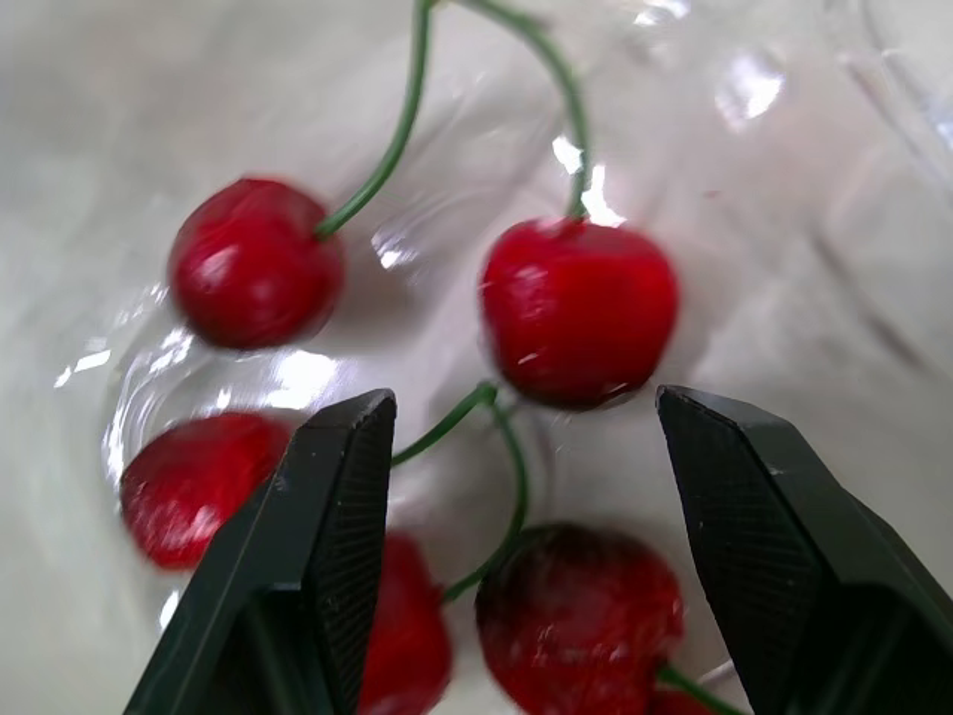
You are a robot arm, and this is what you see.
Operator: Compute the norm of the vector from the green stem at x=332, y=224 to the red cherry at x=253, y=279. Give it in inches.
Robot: ~0.7 inches
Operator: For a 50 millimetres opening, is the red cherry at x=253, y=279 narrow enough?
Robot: yes
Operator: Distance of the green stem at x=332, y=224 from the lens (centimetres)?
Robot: ~10.2 centimetres
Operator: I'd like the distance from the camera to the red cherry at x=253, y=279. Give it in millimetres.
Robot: ~94 millimetres
